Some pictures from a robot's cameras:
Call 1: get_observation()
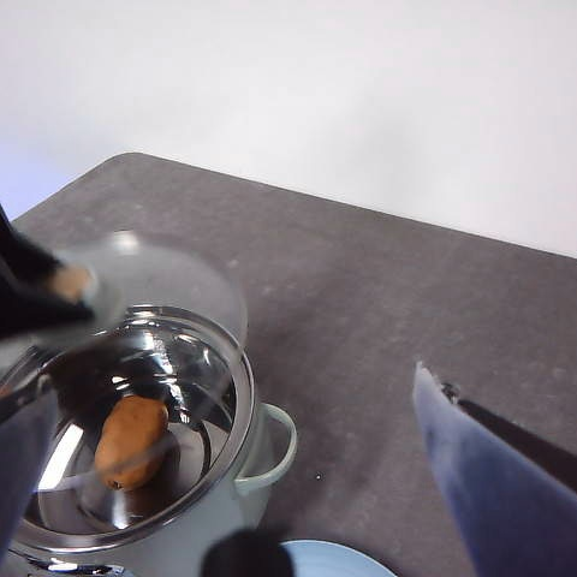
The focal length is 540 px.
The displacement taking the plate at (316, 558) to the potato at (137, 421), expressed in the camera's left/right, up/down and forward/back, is 153 mm to the left, 107 mm up and 24 mm forward.
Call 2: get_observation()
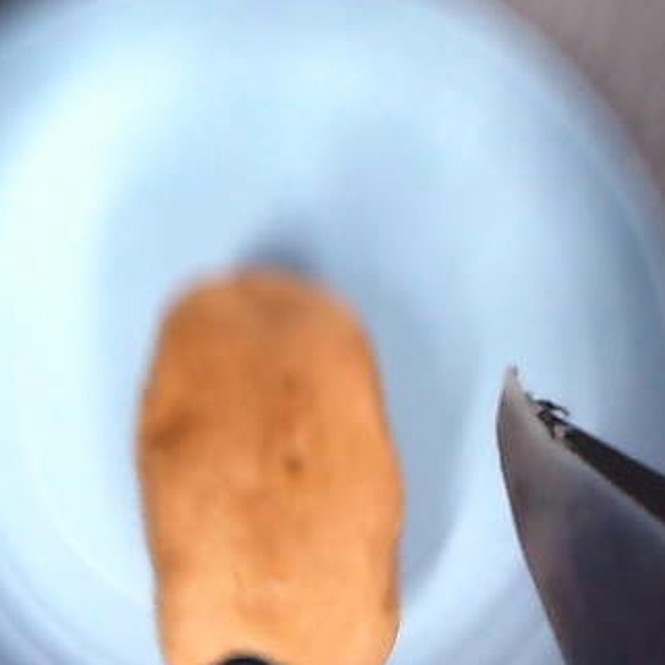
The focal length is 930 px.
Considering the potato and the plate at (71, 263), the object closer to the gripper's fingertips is the potato.
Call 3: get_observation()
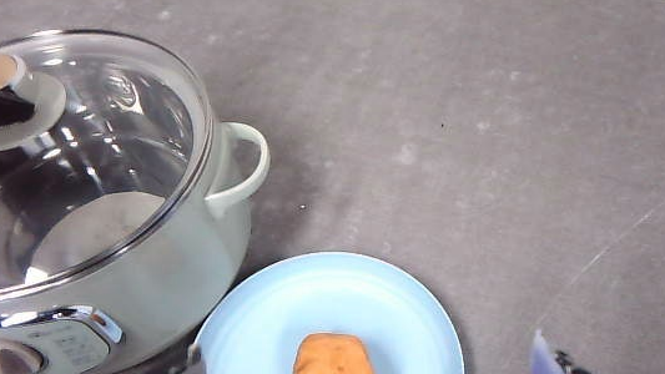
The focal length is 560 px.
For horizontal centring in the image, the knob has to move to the right.
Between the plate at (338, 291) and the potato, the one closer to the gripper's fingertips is the potato.
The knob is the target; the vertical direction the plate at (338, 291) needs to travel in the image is down.
